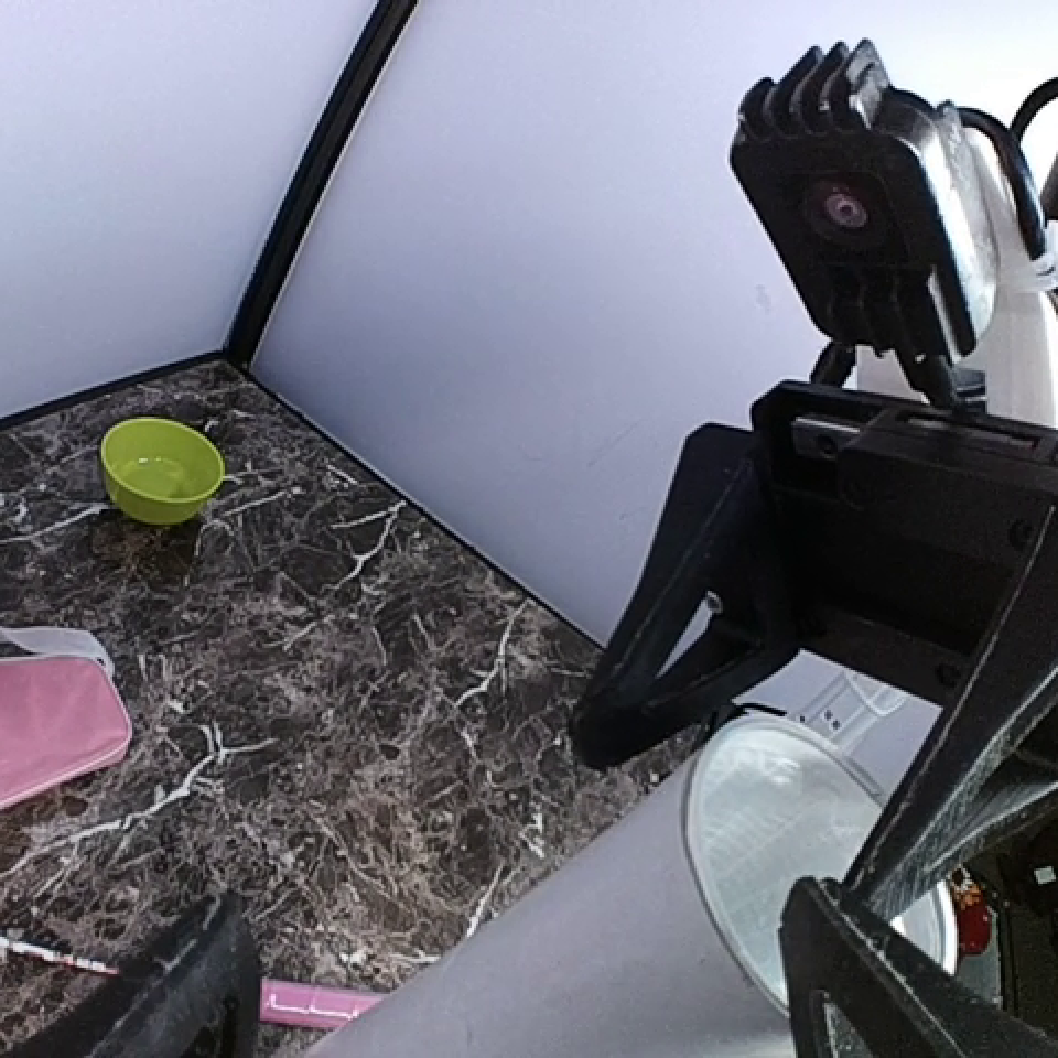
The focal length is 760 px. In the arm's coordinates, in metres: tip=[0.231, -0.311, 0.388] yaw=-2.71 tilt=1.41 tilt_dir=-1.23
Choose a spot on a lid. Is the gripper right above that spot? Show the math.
Lid: at (781, 810)
Going straight down, the gripper lands: below the image
Error right in the image ≈ 0.048 m
Error up in the image ≈ 0.027 m
Image right, in the arm's axes = (cos(yaw), sin(yaw)) = (cos(-2.71), sin(-2.71)) = (-0.908, -0.418)
Image up, in the arm's axes = (-sin(yaw), cos(yaw)) = (0.418, -0.908)
Move = error right × image right + error up × image up = 0.048 × (-0.908, -0.418) + 0.027 × (0.418, -0.908) = (-0.032, -0.045) m
Target = tip + move = (0.231, -0.311) + (-0.032, -0.045) = (0.199, -0.356) m
Distance to move = √((-0.032)² + (-0.045)²) = 0.055 m
Lined up (within 0.02 m)? 0.055 ≥ 0.02, so no
